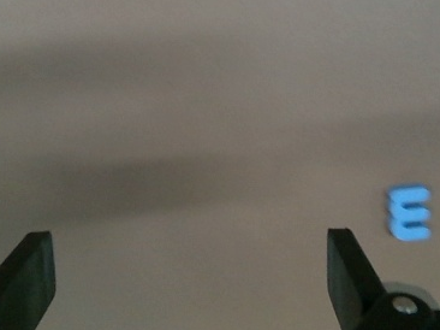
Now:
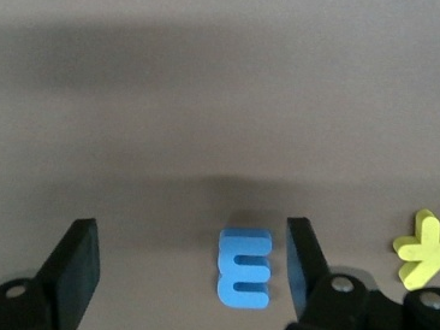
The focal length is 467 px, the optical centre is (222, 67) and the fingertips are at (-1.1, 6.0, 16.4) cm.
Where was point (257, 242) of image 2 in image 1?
[416, 191]
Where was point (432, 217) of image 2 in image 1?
out of view
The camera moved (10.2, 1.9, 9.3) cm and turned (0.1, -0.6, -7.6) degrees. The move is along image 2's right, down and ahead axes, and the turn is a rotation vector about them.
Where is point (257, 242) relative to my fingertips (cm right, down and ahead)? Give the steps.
Match in image 1: (416, 191)
Lens distortion: small
Without the rotation = (416, 191) rotated by (-0.1, 0.6, 7.6) degrees = (404, 217)
Shift in x = 404 - 257 = 147 px
Pixels from centre = 404 - 222 = 182 px
Depth = (focal length · move right - pixels from centre · move ahead) / shift = (467 · 10.2 - 182 · 9.3) / 147 = (4763.4 - 1692.6) / 147 = 3070.8 / 147 = 20.9 cm
Right of the camera = (x - centre x) · depth / focal length = (257 - 222) · 20.9 / 467 = 1.6 cm
Down from the camera = (y - centre y) · depth / focal length = (242 - 67) · 20.9 / 467 = 7.8 cm
Offset = (right, down, depth) - fingertips = (1.6, 7.8, 20.9) - (-1.1, 6.0, 16.4) = (2.7, 1.8, 4.5) cm
Is that point where the fingertips would close? no
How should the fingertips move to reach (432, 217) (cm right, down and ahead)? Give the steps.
Match in image 1: out of view, so can't triangulate
Estimated depth ≈ 20.2 cm
Right of the camera ≈ 9.2 cm
Down from the camera ≈ 6.6 cm
Offset = (right, down, depth) - fingertips = (9.2, 6.6, 20.2) - (-1.1, 6.0, 16.4) = (10.3, 0.6, 3.8) cm
Is that point where the fingertips would close? no
